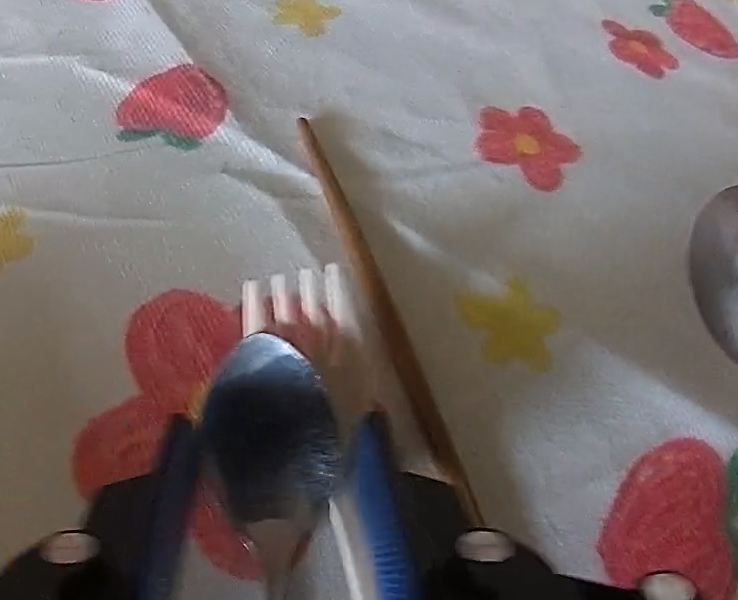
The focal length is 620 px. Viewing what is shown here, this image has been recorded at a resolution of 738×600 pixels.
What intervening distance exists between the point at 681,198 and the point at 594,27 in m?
0.09

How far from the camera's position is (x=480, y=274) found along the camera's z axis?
0.530 ft

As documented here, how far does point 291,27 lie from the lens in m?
0.20

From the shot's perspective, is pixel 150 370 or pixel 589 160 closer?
pixel 150 370

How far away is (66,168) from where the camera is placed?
0.16 m

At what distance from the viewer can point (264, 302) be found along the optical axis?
0.13m

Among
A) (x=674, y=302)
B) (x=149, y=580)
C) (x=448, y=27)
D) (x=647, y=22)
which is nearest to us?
(x=149, y=580)

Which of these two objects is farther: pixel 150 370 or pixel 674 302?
pixel 674 302

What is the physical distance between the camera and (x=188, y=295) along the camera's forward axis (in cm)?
14.7

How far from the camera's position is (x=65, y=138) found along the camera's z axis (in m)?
0.17

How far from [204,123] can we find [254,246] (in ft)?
0.15

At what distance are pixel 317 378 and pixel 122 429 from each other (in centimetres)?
4.7

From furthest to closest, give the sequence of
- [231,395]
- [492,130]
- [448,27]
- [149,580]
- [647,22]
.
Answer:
[647,22], [448,27], [492,130], [231,395], [149,580]

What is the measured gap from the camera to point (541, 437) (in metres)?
0.14

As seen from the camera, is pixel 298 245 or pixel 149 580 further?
pixel 298 245

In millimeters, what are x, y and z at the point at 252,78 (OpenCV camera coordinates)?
(-36, -72, 187)

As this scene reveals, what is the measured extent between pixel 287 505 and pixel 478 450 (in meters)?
0.05

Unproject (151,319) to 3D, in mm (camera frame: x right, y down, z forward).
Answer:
(-52, 5, 142)

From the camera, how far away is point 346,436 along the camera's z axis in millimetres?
120

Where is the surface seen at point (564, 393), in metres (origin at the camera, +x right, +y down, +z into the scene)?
(0.049, 0.023, 0.148)

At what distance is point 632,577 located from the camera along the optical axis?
127 millimetres

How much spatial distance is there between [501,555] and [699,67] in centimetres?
24.1

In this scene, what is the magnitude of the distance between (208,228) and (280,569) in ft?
0.29
